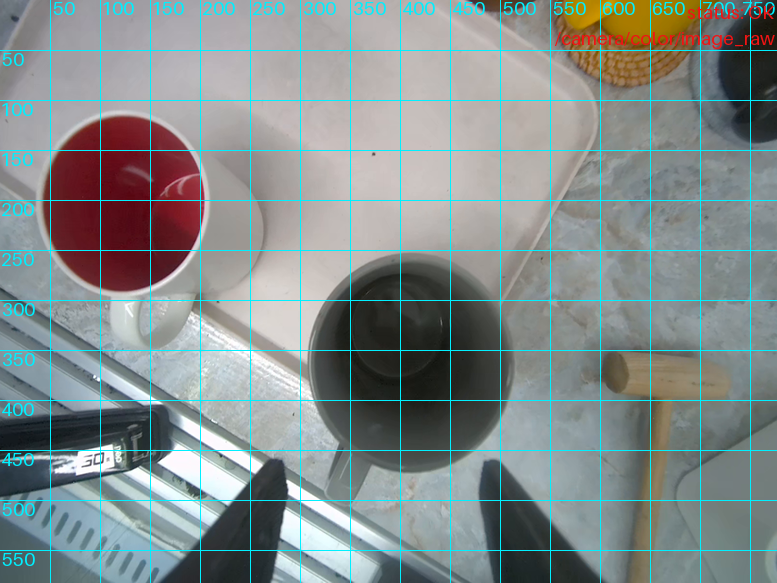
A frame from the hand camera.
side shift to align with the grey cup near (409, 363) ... 23 mm right.
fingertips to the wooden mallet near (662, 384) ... 226 mm.
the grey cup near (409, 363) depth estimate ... 238 mm.
